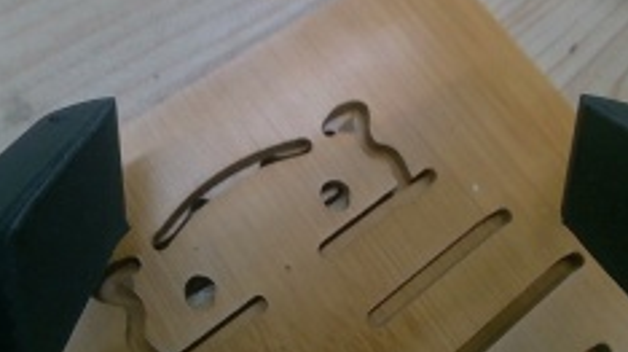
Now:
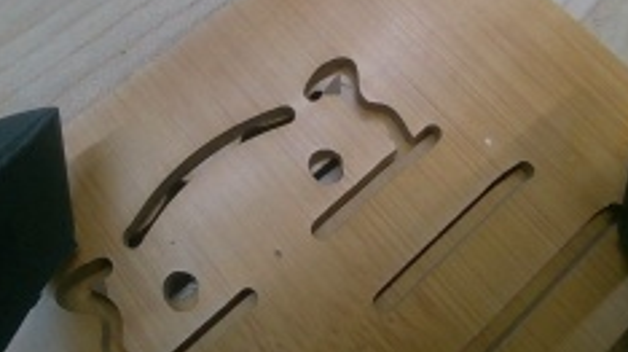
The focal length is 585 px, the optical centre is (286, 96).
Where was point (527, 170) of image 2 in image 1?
[505, 216]
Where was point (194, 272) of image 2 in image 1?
[213, 278]
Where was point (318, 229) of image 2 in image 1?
[324, 250]
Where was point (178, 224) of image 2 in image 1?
[202, 233]
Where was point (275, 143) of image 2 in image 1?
[292, 170]
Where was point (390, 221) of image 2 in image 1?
[387, 249]
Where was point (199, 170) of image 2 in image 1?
[222, 188]
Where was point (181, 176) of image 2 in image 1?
[203, 192]
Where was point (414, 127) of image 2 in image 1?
[413, 169]
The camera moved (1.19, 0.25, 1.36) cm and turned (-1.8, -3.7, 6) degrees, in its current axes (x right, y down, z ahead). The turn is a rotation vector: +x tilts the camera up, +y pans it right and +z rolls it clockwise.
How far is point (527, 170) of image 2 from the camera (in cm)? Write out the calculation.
In image 1: (505, 216)
Lens distortion: small
Corrected for the turn = (505, 216) rotated by (1.8, 3.7, -6) degrees = (559, 174)
Shift in x = 559 - 527 = 32 px
Pixels from centre = 559 - 286 = 273 px
Depth = (focal length * move right - pixels from centre * move ahead) / shift = (585 * 1.19 - 273 * 1.36) / 32 = (696.15 - 371.28) / 32 = 324.87 / 32 = 10.2 cm
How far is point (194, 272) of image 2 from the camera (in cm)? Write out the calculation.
In image 1: (213, 278)
Lens distortion: small
Corrected for the turn = (213, 278) rotated by (1.8, 3.7, -6) degrees = (270, 262)
Shift in x = 270 - 194 = 76 px
Pixels from centre = 270 - 286 = -16 px
Depth = (focal length * move right - pixels from centre * move ahead) / shift = (585 * 1.19 - (-16) * 1.36) / 76 = (696.15 - (-21.76)) / 76 = 717.91 / 76 = 9.4 cm
